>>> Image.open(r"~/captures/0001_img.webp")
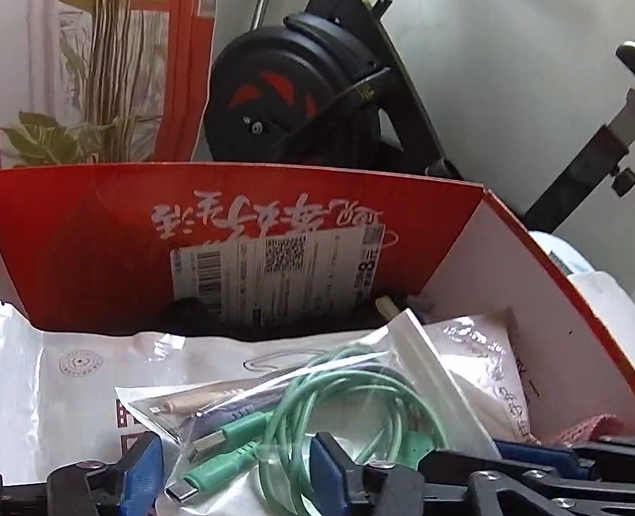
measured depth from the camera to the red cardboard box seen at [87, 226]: 8.9in
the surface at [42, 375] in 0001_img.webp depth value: 7.0in
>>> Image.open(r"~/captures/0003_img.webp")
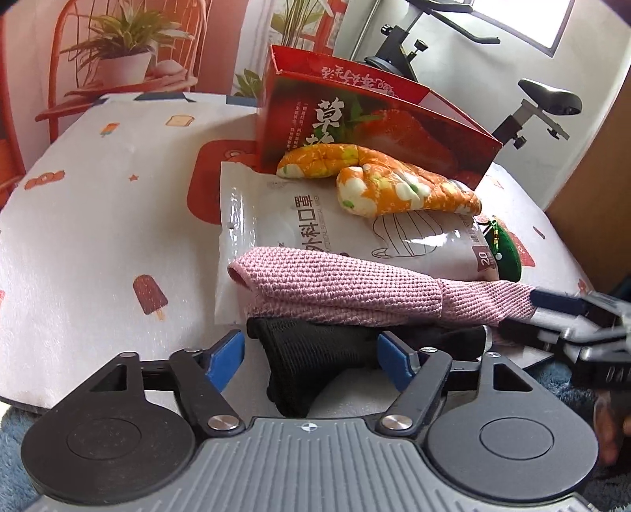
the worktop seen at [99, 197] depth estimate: 9.8in
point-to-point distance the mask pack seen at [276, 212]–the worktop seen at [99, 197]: 7.8in
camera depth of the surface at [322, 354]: 6.6in
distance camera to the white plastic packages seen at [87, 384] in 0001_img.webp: 7.0in
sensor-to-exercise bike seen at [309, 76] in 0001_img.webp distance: 38.3in
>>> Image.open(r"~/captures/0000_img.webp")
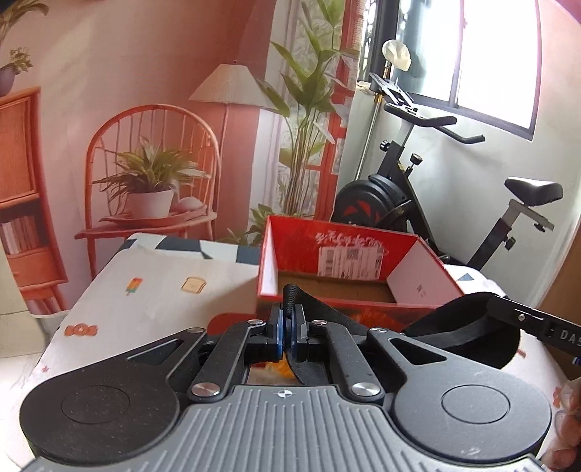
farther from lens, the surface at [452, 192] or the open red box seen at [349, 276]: the surface at [452, 192]
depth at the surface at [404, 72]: 53.2in
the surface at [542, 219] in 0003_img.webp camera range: 20.7in
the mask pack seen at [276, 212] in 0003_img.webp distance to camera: 10.1in
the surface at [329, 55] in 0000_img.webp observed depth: 30.6in
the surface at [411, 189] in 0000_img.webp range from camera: 42.6in
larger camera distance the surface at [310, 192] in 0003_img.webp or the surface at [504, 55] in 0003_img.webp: the surface at [504, 55] in 0003_img.webp
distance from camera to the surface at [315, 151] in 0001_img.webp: 41.2in
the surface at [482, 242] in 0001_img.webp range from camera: 12.2in
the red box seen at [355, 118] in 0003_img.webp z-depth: 10.9in
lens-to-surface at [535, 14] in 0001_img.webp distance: 35.9in
